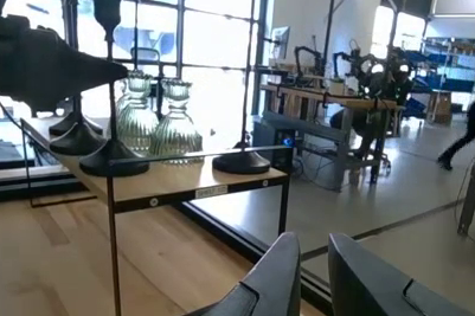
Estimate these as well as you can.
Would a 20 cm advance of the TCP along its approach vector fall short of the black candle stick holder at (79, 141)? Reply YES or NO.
YES
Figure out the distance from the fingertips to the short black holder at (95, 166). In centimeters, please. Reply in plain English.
Estimated at 34.2 cm.
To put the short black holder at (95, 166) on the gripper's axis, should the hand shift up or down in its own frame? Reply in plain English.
For pointing at the short black holder at (95, 166), the required vertical shift in gripper coordinates is down.
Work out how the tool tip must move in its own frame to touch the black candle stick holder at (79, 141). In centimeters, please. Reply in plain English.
Move the gripper 24.8 cm to the left, 5.0 cm down and 33.9 cm forward.
